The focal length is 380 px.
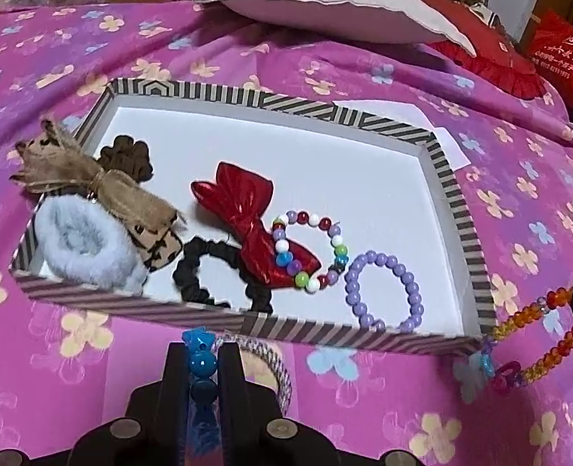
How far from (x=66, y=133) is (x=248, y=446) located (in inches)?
9.40

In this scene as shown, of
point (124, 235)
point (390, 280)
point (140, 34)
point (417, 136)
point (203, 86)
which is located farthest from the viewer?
point (140, 34)

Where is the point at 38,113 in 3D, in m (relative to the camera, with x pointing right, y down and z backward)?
(-0.244, -0.128, -0.315)

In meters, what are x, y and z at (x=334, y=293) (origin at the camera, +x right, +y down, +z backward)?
(0.035, 0.042, -0.272)

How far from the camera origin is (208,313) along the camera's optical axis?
0.209 metres

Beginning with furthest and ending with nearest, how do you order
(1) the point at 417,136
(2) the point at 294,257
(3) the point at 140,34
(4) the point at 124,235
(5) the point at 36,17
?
1. (5) the point at 36,17
2. (3) the point at 140,34
3. (1) the point at 417,136
4. (2) the point at 294,257
5. (4) the point at 124,235

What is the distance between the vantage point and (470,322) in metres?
0.273

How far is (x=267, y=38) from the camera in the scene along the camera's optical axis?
51.1 centimetres

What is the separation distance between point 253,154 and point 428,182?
181 mm

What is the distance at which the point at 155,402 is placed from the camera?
8.6cm

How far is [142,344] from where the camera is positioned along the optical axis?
21.8 cm

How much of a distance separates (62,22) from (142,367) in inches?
23.17

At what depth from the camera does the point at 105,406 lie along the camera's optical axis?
0.188 metres

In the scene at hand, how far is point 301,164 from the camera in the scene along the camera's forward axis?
34.9cm

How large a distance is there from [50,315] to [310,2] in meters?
0.464

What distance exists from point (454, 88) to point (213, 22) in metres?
0.376

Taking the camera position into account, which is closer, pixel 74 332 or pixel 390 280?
pixel 74 332

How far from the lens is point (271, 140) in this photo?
362 mm

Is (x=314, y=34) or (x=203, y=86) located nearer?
(x=203, y=86)

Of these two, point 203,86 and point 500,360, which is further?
point 203,86

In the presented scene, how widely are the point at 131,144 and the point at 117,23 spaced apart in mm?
336

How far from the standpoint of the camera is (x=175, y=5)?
537mm

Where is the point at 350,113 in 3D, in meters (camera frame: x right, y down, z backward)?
(0.067, -0.118, -0.366)
